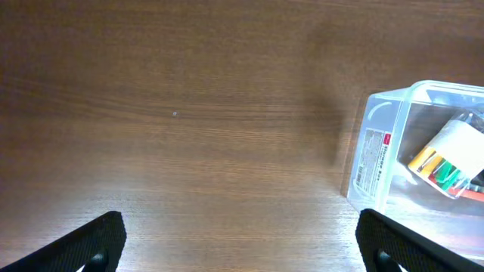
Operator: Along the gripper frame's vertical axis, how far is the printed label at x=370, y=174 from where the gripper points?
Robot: Down 9.8 cm.
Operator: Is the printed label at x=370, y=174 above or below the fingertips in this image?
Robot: Above.
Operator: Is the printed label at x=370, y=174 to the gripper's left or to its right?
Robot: Right.
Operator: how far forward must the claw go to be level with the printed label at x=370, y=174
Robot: 17.5 cm.
